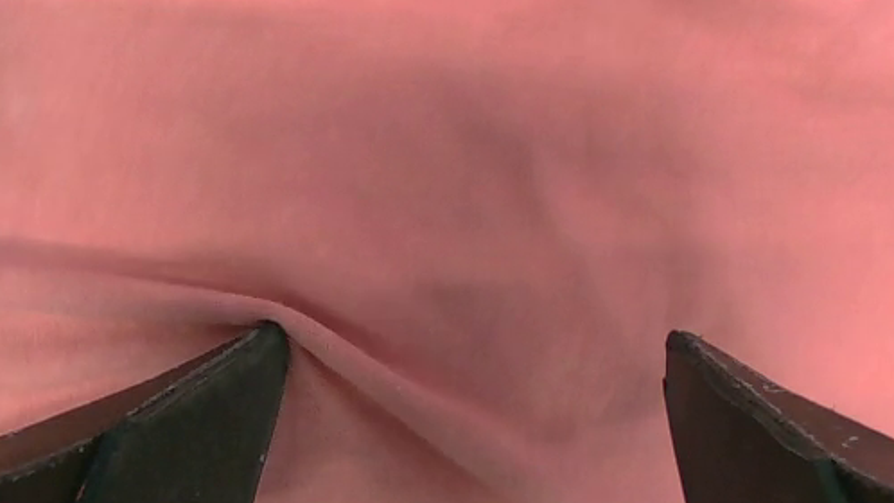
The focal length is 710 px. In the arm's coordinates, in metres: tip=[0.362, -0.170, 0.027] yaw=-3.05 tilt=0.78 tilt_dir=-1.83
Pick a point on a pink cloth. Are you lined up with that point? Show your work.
Pink cloth: at (519, 96)
Spot straight below the gripper: (452, 326)
Error right in the image ≈ 0.015 m
Error up in the image ≈ 0.053 m
Image right, in the arm's axes = (cos(yaw), sin(yaw)) = (cos(-3.05), sin(-3.05)) = (-0.996, -0.091)
Image up, in the arm's axes = (-sin(yaw), cos(yaw)) = (0.091, -0.996)
Move = error right × image right + error up × image up = 0.015 × (-0.996, -0.091) + 0.053 × (0.091, -0.996) = (-0.010, -0.054) m
Goal = tip + move = (0.362, -0.170) + (-0.010, -0.054) = (0.352, -0.224) m
Distance to move = √((-0.010)² + (-0.054)²) = 0.055 m
Lined up (within 0.02 m)? 0.055 ≥ 0.02, so no
